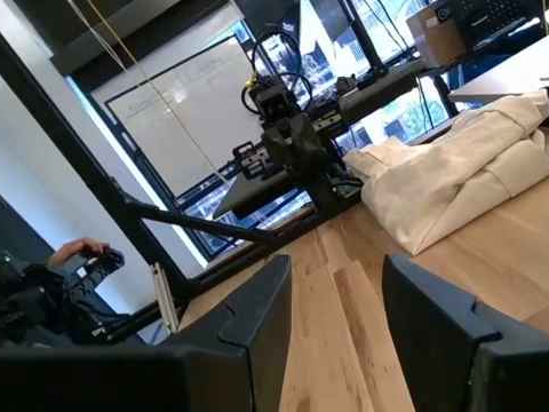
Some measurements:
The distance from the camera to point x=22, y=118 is 302 centimetres.
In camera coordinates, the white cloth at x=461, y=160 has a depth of 47 centimetres.
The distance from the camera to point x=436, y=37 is 217 centimetres.
